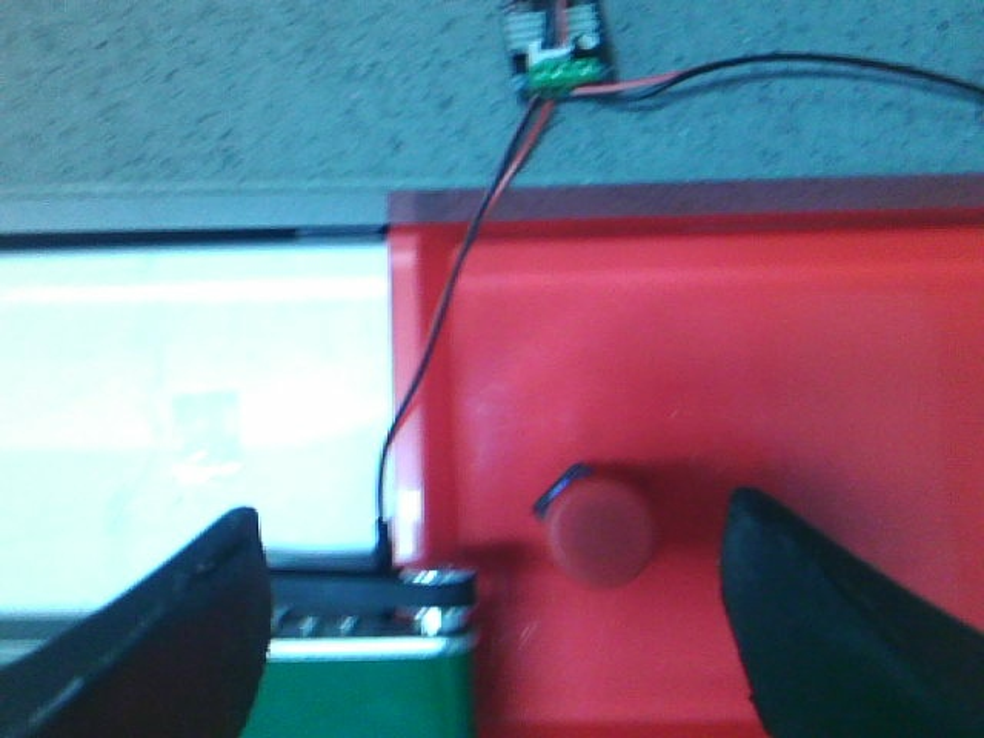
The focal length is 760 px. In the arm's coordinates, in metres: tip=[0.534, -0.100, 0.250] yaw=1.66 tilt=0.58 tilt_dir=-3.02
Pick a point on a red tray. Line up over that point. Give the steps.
Red tray: pixel (794, 357)
Spot straight below the gripper: (515, 534)
Offset right in the picture ≈ 0.124 m
Offset up in the picture ≈ 0.073 m
Picture right, in the arm's axes = (cos(yaw), sin(yaw)) = (cos(1.66), sin(1.66)) = (-0.089, 0.996)
Picture up, in the arm's axes = (-sin(yaw), cos(yaw)) = (-0.996, -0.089)
Move = offset right × picture right + offset up × picture up = 0.124 × (-0.089, 0.996) + 0.073 × (-0.996, -0.089) = (-0.084, 0.117) m
New position = tip + move = (0.534, -0.100) + (-0.084, 0.117) = (0.450, 0.017) m
Distance to move = √((-0.084)² + 0.117²) = 0.144 m
Lined up before moving (within 0.02 m)? 0.144 ≥ 0.02, so no
